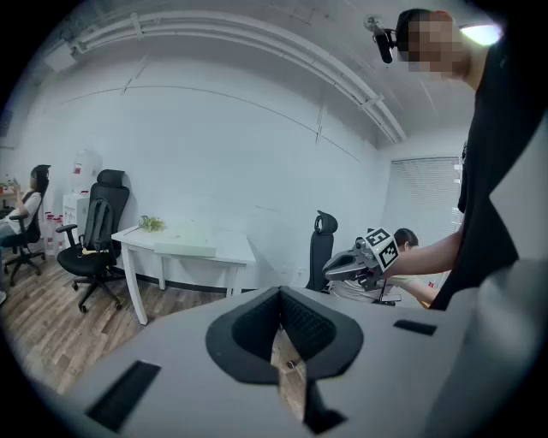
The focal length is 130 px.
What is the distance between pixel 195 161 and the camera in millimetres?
1053

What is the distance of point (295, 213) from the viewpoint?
4.834ft

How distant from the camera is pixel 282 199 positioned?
1.39 meters

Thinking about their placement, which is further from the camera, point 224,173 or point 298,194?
point 298,194

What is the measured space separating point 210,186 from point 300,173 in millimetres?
970

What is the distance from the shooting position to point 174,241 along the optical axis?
564mm

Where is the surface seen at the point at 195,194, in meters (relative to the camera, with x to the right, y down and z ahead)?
(-0.759, -0.243, 1.108)

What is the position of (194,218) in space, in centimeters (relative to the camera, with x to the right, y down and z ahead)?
(-78.2, -1.4, 113.9)

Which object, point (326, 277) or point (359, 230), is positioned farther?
point (359, 230)

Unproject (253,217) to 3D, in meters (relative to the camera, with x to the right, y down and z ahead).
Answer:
(-0.230, -0.023, 1.325)

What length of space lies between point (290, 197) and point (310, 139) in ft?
2.50

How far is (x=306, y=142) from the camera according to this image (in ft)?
4.51

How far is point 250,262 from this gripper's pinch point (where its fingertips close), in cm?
67.6

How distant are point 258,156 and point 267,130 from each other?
1.043 feet

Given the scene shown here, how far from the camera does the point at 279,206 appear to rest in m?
1.40

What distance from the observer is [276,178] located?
4.387ft

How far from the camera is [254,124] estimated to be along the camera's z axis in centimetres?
116.2

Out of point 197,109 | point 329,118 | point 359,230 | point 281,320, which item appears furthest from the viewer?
point 359,230

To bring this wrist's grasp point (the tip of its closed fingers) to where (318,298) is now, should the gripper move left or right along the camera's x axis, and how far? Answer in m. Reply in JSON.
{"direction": "right", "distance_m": 0.024}

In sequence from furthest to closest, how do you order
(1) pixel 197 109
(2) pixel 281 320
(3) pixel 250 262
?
(1) pixel 197 109
(3) pixel 250 262
(2) pixel 281 320

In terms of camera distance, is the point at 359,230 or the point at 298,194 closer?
the point at 298,194

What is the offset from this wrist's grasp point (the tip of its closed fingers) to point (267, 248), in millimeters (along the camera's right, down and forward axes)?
(-94, 270, 1322)

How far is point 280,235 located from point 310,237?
413 millimetres

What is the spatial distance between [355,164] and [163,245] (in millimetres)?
2323

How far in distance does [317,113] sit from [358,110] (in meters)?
1.02

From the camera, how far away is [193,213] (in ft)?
3.70

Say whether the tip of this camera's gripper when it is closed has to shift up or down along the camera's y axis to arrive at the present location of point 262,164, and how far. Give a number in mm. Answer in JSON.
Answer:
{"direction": "up", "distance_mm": 625}
